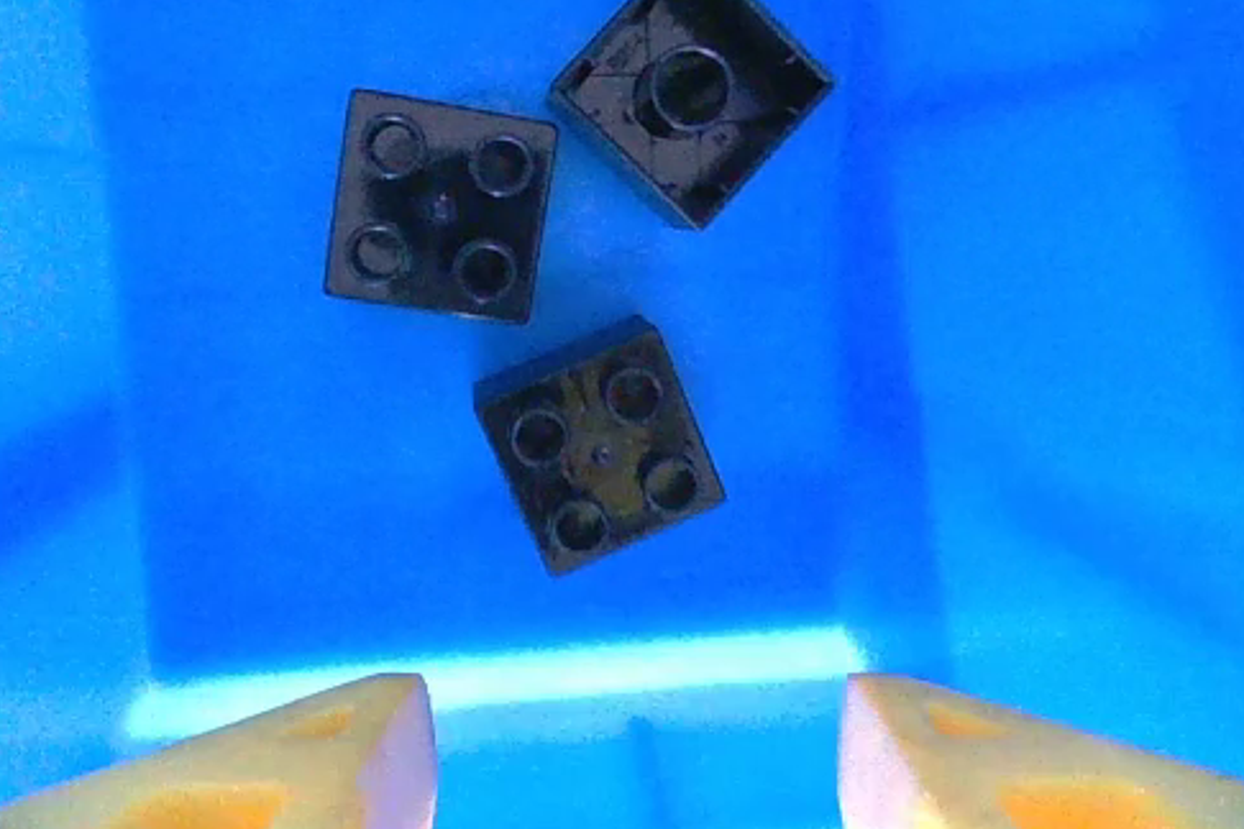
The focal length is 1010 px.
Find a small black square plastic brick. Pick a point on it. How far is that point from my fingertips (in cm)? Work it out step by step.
Where the fingertips would meet: at (636, 728), depth ≈ 9.3 cm
Small black square plastic brick: at (697, 83), depth ≈ 15.7 cm
Ahead = object depth − fingertip depth = 15.7 − 9.3 = 6.4 cm
Right of the fingertips ≈ 1.0 cm
Down from the fingertips ≈ -7.7 cm
Distance = √(ahead² + right² + down²) = √(6.4² + 1.0² + (-7.7)²) = 10.1 cm
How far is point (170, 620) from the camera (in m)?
0.174
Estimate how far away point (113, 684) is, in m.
0.159
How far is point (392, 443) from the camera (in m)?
0.177
